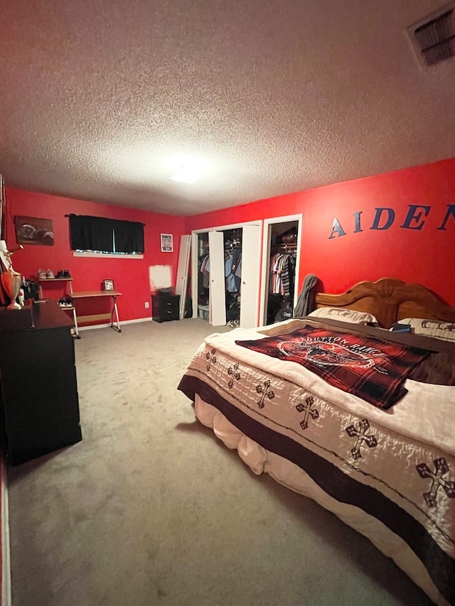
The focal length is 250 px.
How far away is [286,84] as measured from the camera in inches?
55.1

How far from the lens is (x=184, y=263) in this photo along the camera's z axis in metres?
5.55

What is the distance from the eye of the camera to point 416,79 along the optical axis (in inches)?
52.3

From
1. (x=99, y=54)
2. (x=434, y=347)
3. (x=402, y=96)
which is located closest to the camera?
(x=99, y=54)

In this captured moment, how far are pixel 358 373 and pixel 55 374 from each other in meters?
1.93

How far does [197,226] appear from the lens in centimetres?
539

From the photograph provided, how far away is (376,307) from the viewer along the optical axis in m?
2.86

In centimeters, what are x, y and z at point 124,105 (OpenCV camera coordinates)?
(-68, -130, 164)

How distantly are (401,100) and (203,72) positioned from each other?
1.20 m

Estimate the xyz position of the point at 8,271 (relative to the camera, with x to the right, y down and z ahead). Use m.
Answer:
(-1.51, -0.22, 1.71)

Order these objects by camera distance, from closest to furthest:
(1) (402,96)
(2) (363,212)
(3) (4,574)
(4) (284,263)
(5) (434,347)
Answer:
(3) (4,574) < (1) (402,96) < (5) (434,347) < (2) (363,212) < (4) (284,263)

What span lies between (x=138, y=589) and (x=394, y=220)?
3471 millimetres

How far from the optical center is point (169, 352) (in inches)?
140

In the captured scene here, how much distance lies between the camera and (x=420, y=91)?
1424 millimetres

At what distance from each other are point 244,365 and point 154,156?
2.16m

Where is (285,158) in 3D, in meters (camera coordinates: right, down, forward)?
(0.57, -1.42, 2.44)

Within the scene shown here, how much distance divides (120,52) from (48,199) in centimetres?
366

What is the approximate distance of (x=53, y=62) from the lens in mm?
1284

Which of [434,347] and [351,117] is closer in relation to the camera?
[351,117]

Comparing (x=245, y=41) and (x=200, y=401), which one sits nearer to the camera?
(x=245, y=41)

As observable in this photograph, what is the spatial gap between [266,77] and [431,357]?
212cm

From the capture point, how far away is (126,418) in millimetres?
2072

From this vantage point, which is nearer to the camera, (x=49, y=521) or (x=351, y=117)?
(x=49, y=521)
